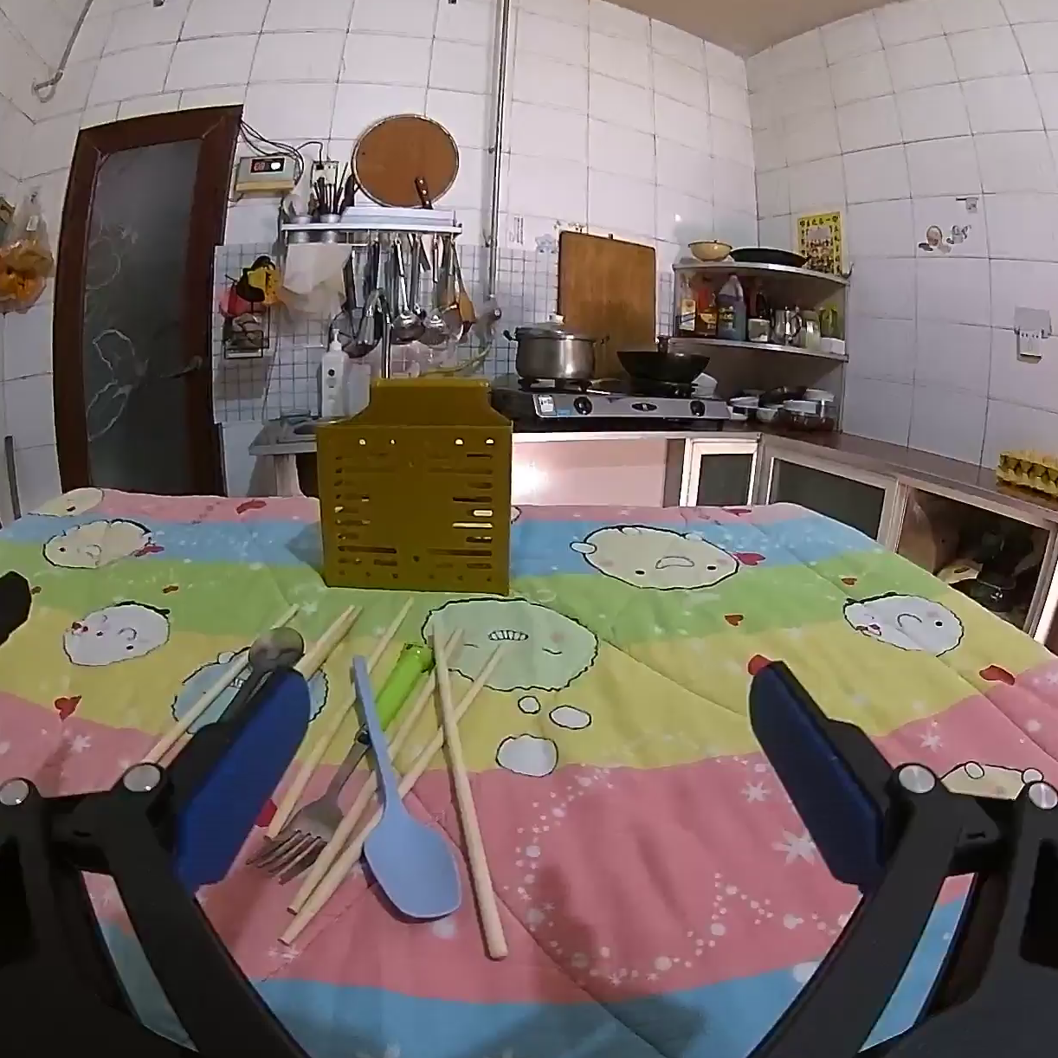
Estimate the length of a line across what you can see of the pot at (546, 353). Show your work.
True size ≈ 23.4 cm
Edges: (516, 351), (595, 354)
Size in the image = √((595 − 516)² + (354 − 351)²) = 79 px
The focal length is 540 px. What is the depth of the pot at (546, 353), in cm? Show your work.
Distance from the camera = focal length × true size ÷ size in the image = 540 × 23.4 ÷ 79 = 159.9 cm
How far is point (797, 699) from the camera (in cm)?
8.4
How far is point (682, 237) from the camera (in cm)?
200.1
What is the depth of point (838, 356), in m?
1.805
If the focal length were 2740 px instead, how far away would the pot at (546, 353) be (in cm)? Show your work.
Distance from the camera = focal length × true size ÷ size in the image = 2740 × 23.4 ÷ 79 = 811.6 cm
